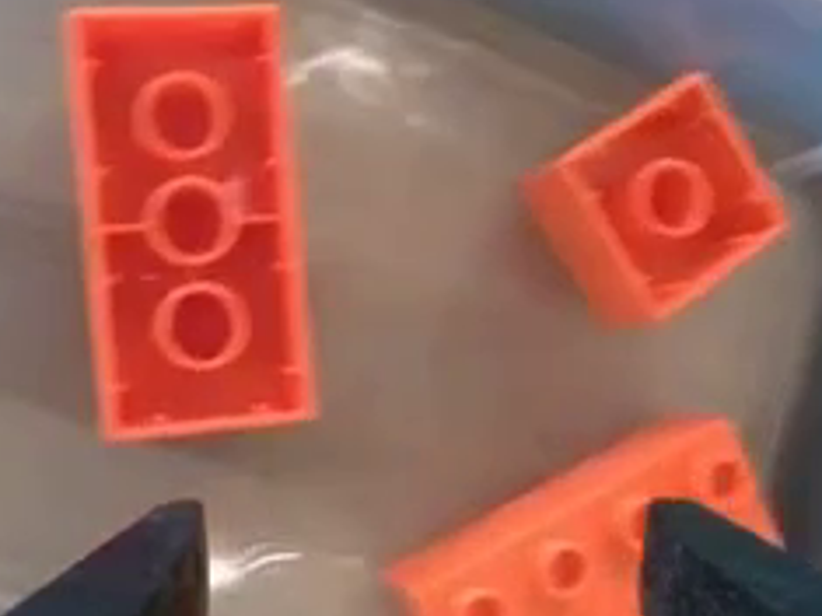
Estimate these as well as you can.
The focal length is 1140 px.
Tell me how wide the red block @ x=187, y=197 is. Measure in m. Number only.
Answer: 0.032
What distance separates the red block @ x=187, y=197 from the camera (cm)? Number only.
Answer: 17.4
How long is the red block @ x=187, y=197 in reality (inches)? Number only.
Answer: 2.6
